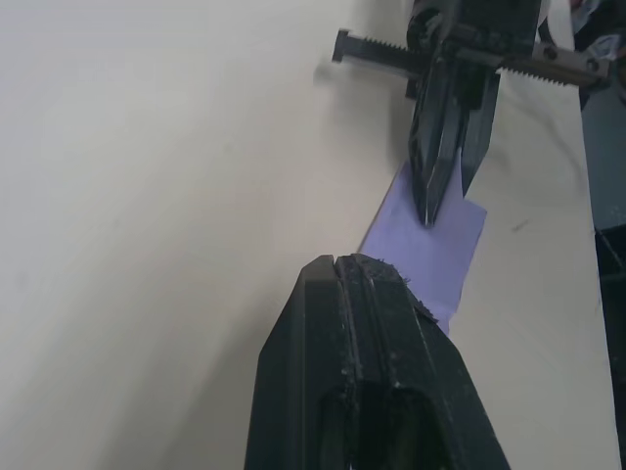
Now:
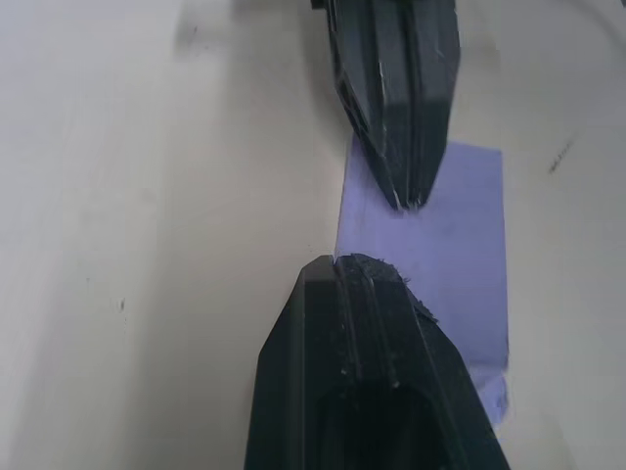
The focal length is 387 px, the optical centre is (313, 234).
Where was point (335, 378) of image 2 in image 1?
on the gripper
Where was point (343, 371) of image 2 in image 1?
on the gripper
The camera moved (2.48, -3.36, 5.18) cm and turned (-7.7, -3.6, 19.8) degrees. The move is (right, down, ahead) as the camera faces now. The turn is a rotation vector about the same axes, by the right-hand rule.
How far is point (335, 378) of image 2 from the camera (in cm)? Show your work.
Same point in image 1: it moves with the camera, so can't triangulate
Depth: about 5.7 cm
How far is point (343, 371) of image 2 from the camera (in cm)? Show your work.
Same point in image 1: it moves with the camera, so can't triangulate
Depth: about 5.8 cm
